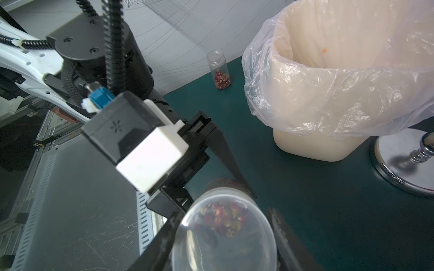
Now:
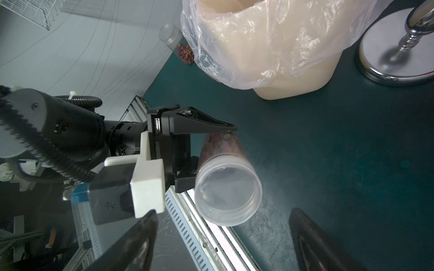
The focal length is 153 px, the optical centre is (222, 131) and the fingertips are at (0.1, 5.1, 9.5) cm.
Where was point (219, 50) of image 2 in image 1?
[276, 87]
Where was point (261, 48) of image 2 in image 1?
[317, 102]
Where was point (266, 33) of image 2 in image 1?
[326, 93]
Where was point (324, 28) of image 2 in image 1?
[377, 111]
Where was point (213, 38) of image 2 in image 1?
[278, 76]
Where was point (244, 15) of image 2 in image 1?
[314, 72]
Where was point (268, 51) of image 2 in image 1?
[320, 107]
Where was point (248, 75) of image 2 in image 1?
[291, 119]
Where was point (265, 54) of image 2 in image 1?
[316, 109]
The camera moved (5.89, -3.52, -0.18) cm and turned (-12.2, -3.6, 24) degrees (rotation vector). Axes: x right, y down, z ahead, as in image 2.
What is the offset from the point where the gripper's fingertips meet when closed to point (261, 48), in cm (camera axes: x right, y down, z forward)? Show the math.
Match in image 1: (317, 102)
Lens distortion: small
Without the rotation = (317, 102) rotated by (12.2, 3.6, -24) degrees = (310, 20)
Shift in x = 310 - 261 = 49 px
Pixels from centre = 310 - 222 = 88 px
Depth = (focal length * move right - pixels from centre * move ahead) / shift = (153 * 5.89 - 88 * (-0.18)) / 49 = (901.17 - (-15.84)) / 49 = 917.01 / 49 = 18.7 cm
Right of the camera: about 4.8 cm
Down from the camera: about -9.5 cm
Offset = (right, down, depth) - fingertips = (4.8, -9.5, 18.7) - (0.1, 5.1, 9.5) = (4.7, -14.6, 9.2) cm
Between the fingers? no
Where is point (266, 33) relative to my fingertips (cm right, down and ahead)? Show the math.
Match in image 1: (326, 93)
Lens distortion: small
Without the rotation = (326, 93) rotated by (12.2, 3.6, -24) degrees = (317, 4)
Shift in x = 317 - 266 = 51 px
Pixels from centre = 317 - 222 = 95 px
Depth = (focal length * move right - pixels from centre * move ahead) / shift = (153 * 5.89 - 95 * (-0.18)) / 51 = (901.17 - (-17.1)) / 51 = 918.27 / 51 = 18.0 cm
Right of the camera: about 5.2 cm
Down from the camera: about -10.9 cm
Offset = (right, down, depth) - fingertips = (5.2, -10.9, 18.0) - (0.1, 5.1, 9.5) = (5.1, -16.0, 8.5) cm
Between the fingers? no
